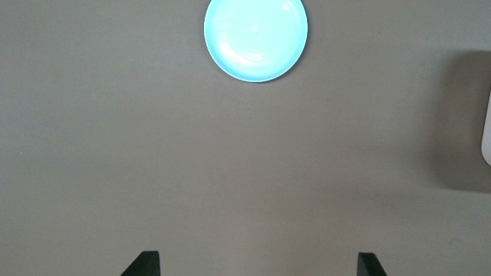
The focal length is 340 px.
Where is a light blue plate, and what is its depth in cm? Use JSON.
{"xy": [256, 17], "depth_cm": 59.9}
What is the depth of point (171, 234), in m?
0.684
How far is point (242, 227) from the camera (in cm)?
67.2
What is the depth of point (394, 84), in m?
0.611
